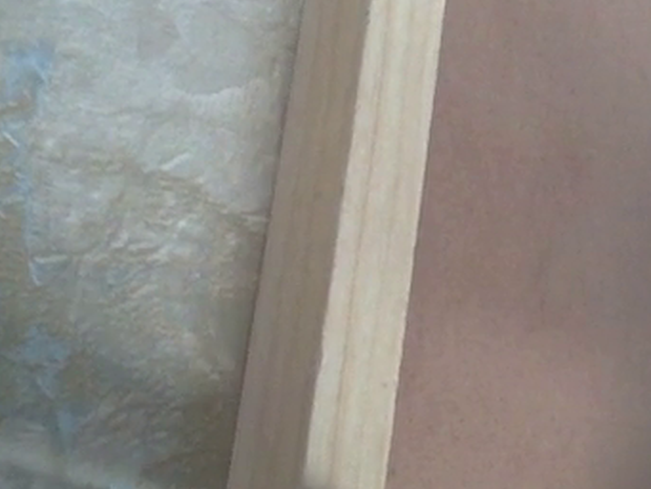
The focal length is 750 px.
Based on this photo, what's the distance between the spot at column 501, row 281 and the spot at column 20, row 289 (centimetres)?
8.6 centimeters
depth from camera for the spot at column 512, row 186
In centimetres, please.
14.5 centimeters
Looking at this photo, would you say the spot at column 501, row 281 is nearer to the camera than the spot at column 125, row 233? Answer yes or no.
No
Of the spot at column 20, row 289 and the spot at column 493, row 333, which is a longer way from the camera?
The spot at column 493, row 333
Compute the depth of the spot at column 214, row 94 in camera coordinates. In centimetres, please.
10.4 centimeters
